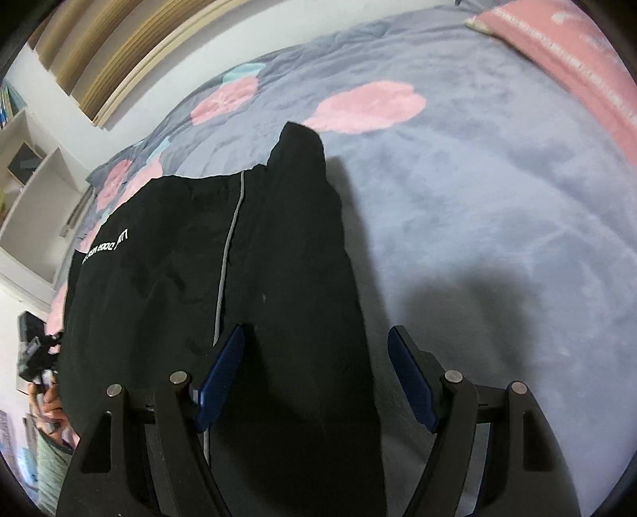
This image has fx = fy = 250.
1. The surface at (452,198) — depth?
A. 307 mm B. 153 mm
B
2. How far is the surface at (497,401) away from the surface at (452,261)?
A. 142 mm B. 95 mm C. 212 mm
B
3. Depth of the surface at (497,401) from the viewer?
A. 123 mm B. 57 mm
B
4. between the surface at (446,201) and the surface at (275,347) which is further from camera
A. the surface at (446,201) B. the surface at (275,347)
A
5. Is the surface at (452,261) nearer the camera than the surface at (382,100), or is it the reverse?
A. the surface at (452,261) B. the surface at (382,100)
A
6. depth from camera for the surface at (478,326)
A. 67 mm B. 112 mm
B
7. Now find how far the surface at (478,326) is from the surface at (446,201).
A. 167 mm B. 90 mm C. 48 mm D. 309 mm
B
